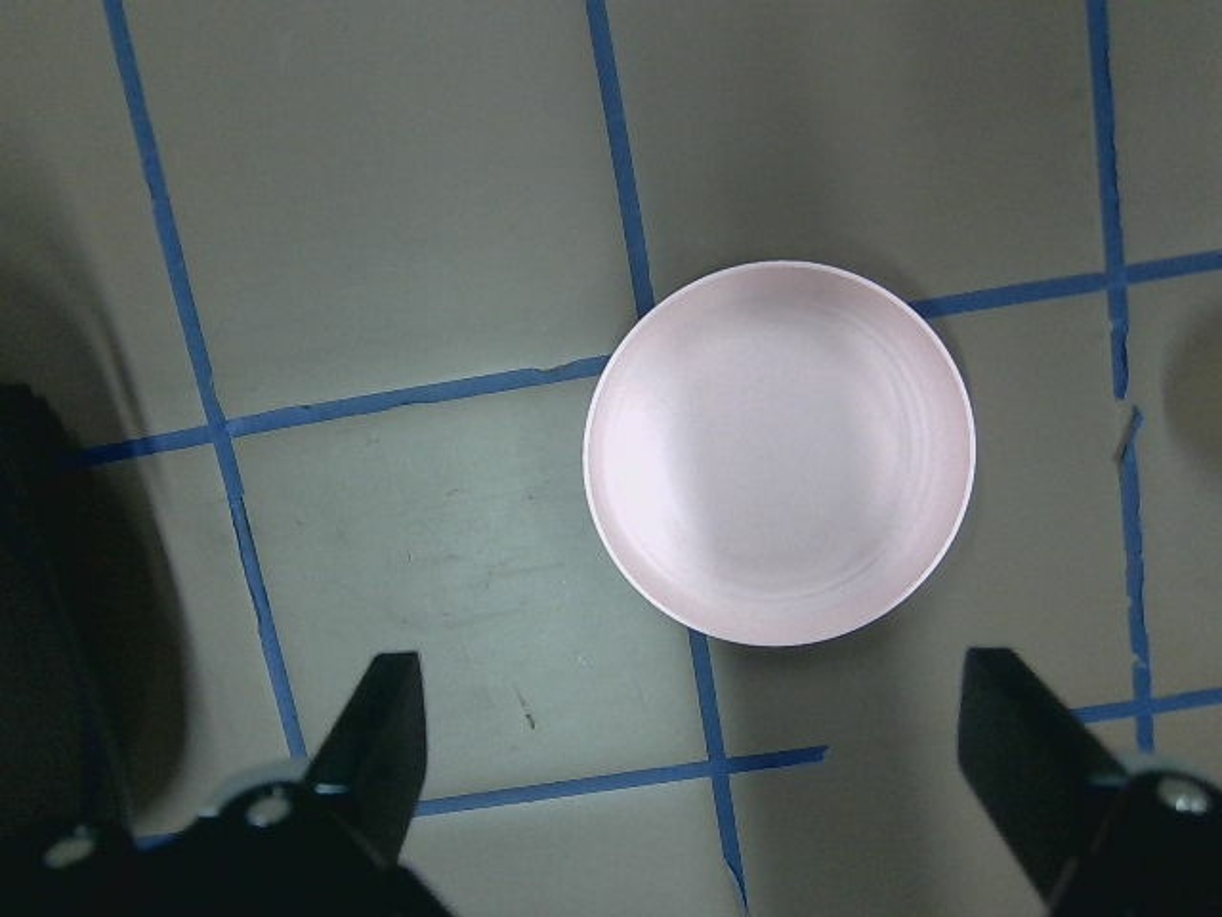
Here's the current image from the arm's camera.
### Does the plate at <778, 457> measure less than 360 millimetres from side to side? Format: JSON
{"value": true}

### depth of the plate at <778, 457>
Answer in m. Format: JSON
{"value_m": 0.47}

